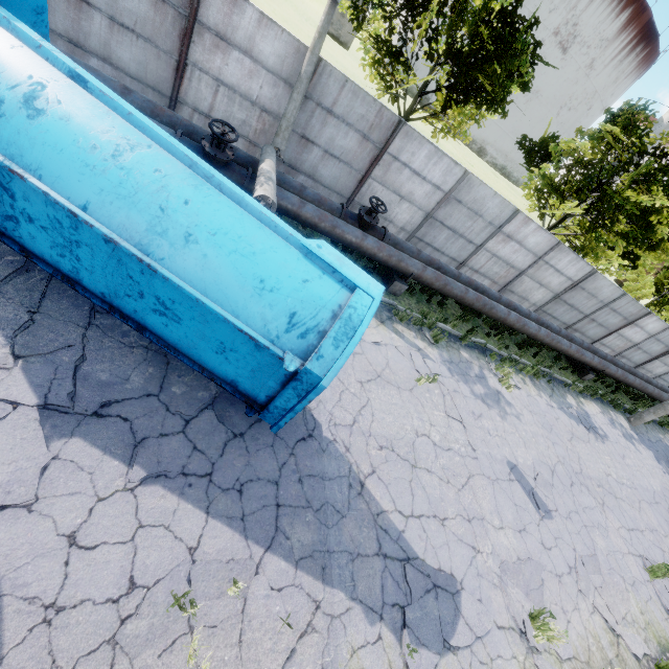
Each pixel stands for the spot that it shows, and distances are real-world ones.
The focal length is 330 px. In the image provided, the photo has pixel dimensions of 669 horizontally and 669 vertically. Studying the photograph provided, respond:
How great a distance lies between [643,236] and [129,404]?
64.3 ft

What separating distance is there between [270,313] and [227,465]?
2.50 metres

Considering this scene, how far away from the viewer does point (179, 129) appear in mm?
7820

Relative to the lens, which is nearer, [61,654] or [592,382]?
[61,654]

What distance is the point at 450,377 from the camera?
9883 millimetres

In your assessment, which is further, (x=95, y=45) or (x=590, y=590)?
(x=95, y=45)

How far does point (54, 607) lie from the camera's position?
10.7 ft

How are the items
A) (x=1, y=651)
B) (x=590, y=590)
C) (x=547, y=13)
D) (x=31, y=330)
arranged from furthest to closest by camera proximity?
(x=547, y=13) > (x=590, y=590) > (x=31, y=330) > (x=1, y=651)

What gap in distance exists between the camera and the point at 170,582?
3.78m

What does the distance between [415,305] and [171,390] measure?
8.51 metres

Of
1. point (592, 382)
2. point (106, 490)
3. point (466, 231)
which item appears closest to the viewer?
point (106, 490)

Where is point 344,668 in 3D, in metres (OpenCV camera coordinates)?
(0.13, 4.20, 4.21)

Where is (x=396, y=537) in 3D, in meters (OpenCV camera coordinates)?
(1.06, 3.48, 5.73)

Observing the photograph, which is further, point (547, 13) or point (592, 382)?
point (547, 13)

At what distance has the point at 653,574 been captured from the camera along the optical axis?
9.20 metres

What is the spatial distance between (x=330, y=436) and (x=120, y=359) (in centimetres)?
371

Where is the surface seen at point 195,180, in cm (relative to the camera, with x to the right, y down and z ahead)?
(-170, -190, 412)

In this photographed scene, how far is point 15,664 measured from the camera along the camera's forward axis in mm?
2938

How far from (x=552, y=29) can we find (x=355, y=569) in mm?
85242

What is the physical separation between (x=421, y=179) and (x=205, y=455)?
1069 cm

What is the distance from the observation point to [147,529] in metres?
3.99

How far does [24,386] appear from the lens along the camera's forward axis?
413cm

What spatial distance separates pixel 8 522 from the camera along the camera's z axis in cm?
342
